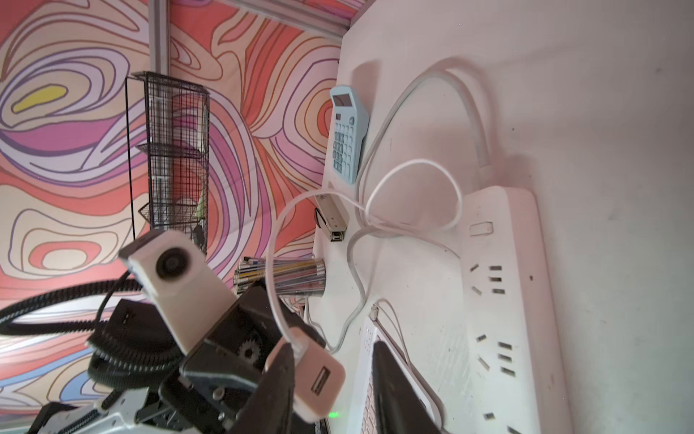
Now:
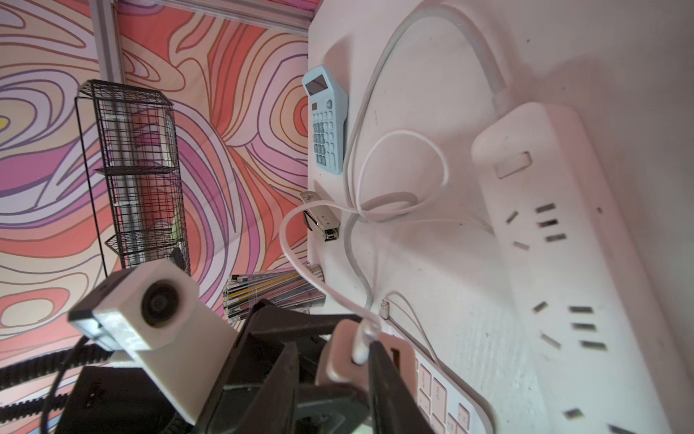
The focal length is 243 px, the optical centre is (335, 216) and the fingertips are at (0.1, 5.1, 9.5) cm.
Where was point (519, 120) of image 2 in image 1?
[489, 197]
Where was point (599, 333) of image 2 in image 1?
[512, 364]
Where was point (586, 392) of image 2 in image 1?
[499, 403]
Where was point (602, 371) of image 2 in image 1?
[510, 390]
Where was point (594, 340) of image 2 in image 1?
[509, 368]
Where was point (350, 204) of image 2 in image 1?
[358, 214]
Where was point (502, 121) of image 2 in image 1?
[478, 193]
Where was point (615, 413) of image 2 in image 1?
[513, 419]
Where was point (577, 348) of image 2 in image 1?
[498, 371]
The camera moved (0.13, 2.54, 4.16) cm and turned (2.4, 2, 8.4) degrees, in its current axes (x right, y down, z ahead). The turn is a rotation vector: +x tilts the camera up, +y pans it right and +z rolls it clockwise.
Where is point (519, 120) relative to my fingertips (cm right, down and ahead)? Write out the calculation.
Match in image 1: (489, 197)
Lens distortion: small
With the camera's turn undone = (489, 197) rotated by (-2.4, -2, -8.4) degrees = (473, 186)
Disparity in y = 186 - 120 = 66 px
Pixels from centre = 186 - 216 = -30 px
Depth = (focal length × move down - pixels from centre × move ahead) / disparity = (243 × 2.54 - (-30) × 4.16) / 66 = (617.22 - (-124.8)) / 66 = 742.02 / 66 = 11.2 cm
Right of the camera ≈ 8.5 cm
Down from the camera ≈ -4.1 cm
From the fingertips = (right, down, depth) - fingertips = (8.5, -4.1, 11.2) - (0.1, 5.1, 9.5) = (8.4, -9.2, 1.7) cm
Between the fingers? no
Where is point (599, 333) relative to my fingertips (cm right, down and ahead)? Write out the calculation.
Match in image 1: (512, 364)
Lens distortion: small
With the camera's turn undone = (512, 364) rotated by (-2.4, -2, -8.4) degrees = (524, 347)
Disparity in x = 524 - 599 = -75 px
Pixels from centre = 524 - 335 = 189 px
Depth = (focal length × move right - pixels from centre × move ahead) / disparity = (243 × 0.13 - 189 × 4.16) / (-75) = (31.59 - 786.24) / (-75) = -754.65 / (-75) = 10.1 cm
Right of the camera ≈ 11.0 cm
Down from the camera ≈ 4.6 cm
From the fingertips = (right, down, depth) - fingertips = (11.0, 4.6, 10.1) - (0.1, 5.1, 9.5) = (10.9, -0.5, 0.6) cm
Between the fingers? no
